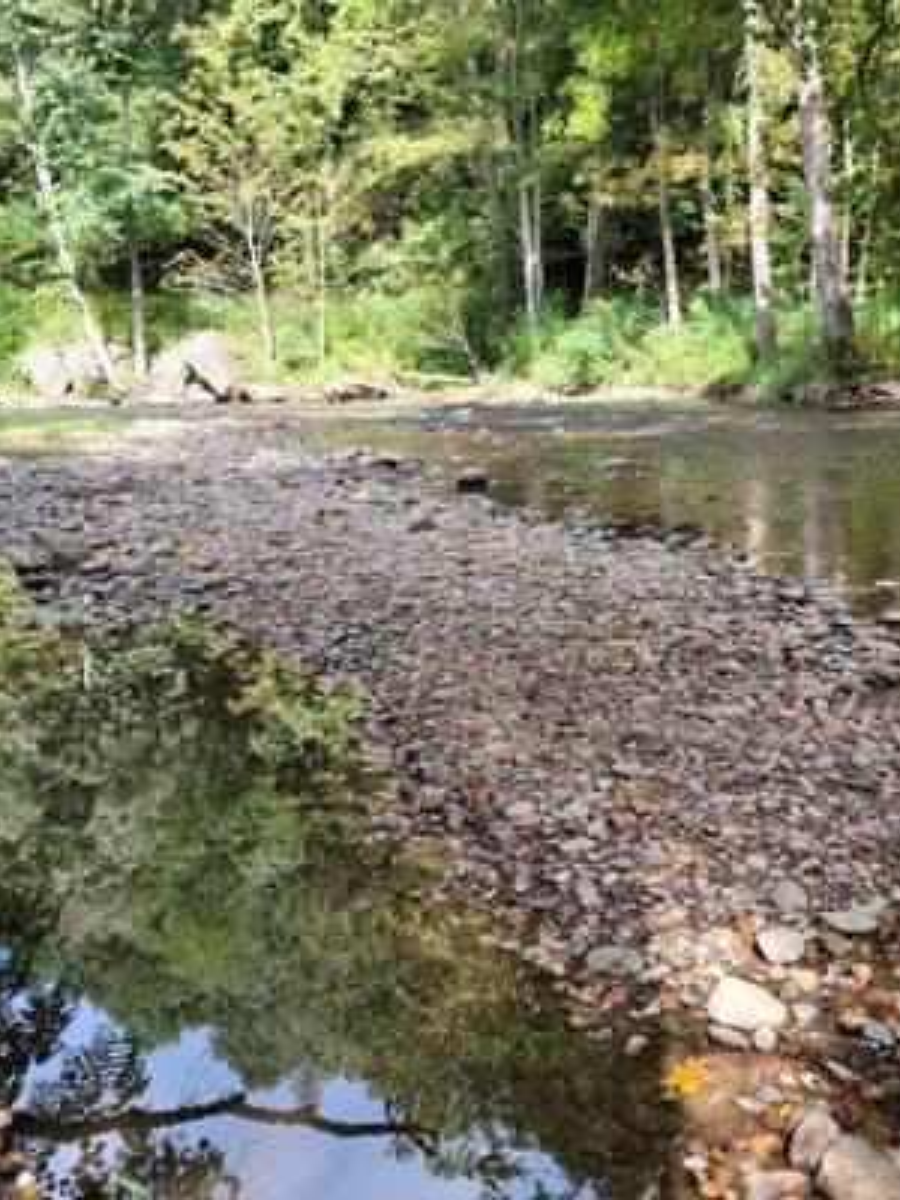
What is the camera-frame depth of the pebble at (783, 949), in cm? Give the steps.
Opposite edges: (755, 944), (806, 944)
Physical size across the view ≈ 17.9 cm
Apparent size = 806 − 755 = 51 px
Focal length ≈ 1060 px
Depth = focal length × physical size ÷ apparent size = 1060 × 17.9 ÷ 51 = 372.0 cm
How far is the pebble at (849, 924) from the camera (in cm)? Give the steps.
Opposite edges: (823, 922), (878, 922)
Physical size across the view ≈ 20.1 cm
Apparent size = 878 − 823 = 55 px
Depth = focal length × physical size ÷ apparent size = 1060 × 20.1 ÷ 55 = 387.4 cm
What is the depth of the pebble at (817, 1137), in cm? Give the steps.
Opposite edges: (830, 1113), (790, 1163)
Physical size across the view ≈ 17.4 cm
Apparent size = √((830 − 790)² + (1163 − 1113)²) = 64 px
Depth = focal length × physical size ÷ apparent size = 1060 × 17.4 ÷ 64 = 288.2 cm
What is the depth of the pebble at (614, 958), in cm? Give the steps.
Opposite edges: (584, 956), (645, 964)
Physical size across the view ≈ 21.3 cm
Apparent size = √((645 − 584)² + (964 − 956)²) = 62 px
Depth = focal length × physical size ÷ apparent size = 1060 × 21.3 ÷ 62 = 364.2 cm
